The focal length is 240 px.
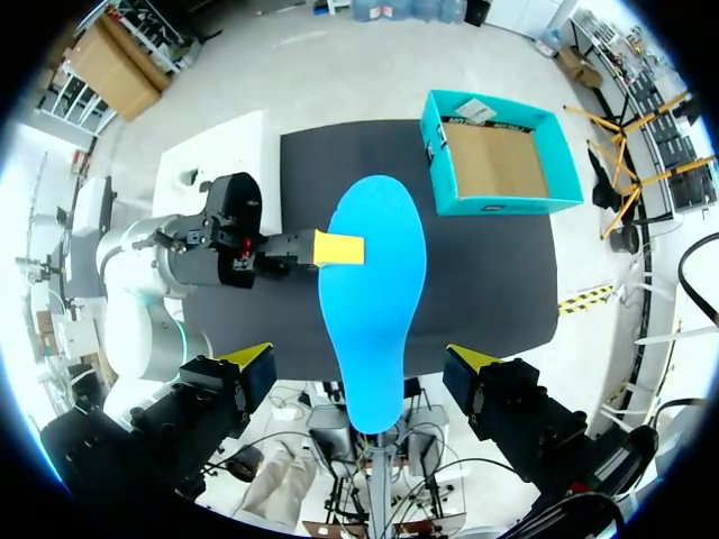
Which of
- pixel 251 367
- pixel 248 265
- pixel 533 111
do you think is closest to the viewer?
pixel 251 367

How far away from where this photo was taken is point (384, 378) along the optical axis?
0.196 meters

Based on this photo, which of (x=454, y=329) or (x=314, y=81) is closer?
(x=454, y=329)

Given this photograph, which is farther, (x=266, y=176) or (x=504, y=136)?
(x=504, y=136)

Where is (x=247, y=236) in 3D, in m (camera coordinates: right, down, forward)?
(-0.094, -0.023, 0.180)

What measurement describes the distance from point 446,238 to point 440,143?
238mm

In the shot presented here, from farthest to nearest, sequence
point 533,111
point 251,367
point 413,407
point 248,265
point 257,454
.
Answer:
point 257,454 → point 413,407 → point 533,111 → point 248,265 → point 251,367

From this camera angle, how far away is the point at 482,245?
1.861 feet

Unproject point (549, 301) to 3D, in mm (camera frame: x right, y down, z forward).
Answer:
(574, 112, 550)

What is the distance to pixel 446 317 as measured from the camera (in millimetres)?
570

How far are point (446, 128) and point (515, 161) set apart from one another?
0.757 feet

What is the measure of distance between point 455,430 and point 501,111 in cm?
181.1

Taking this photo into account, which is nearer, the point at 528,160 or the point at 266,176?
the point at 266,176

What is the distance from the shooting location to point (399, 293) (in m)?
0.184

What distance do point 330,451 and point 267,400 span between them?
2.041 ft

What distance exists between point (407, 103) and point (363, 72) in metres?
0.473

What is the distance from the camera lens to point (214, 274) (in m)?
0.169

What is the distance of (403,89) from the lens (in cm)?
136.6

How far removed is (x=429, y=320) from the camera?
57.3 centimetres

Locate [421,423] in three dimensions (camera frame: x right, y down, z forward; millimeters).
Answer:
(308, 809, 984)

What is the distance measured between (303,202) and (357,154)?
19.4cm

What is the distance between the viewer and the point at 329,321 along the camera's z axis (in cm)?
18.3

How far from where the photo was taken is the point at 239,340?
60.6cm
